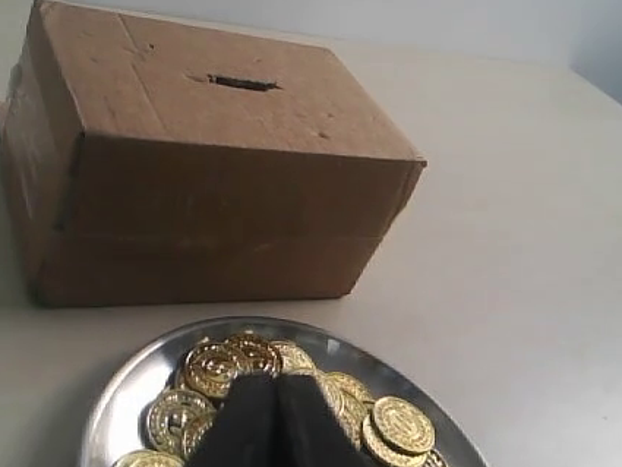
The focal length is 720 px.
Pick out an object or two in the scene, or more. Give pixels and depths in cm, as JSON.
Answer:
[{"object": "box", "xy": [205, 179], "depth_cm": 34.0}]

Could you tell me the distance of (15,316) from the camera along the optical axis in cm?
34.6

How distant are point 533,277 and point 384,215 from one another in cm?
21.0

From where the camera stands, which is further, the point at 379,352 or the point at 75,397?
the point at 379,352

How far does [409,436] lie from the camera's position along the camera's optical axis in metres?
0.366

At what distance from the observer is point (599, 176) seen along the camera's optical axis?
0.805 m

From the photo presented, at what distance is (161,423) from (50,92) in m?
0.165

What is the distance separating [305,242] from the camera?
0.402 metres

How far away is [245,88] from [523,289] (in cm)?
27.7

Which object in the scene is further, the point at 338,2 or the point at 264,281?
the point at 338,2

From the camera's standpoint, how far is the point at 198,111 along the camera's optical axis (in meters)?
0.350

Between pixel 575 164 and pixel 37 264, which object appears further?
pixel 575 164

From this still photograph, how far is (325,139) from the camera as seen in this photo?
0.376 meters

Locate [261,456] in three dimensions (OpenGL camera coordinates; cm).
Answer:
(-0.6, -2.7, -8.9)

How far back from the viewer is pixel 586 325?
54.3 cm

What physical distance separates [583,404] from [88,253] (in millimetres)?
319

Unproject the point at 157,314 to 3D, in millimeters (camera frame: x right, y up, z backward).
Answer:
(-83, -43, -383)

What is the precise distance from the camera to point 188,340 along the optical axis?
1.164 feet
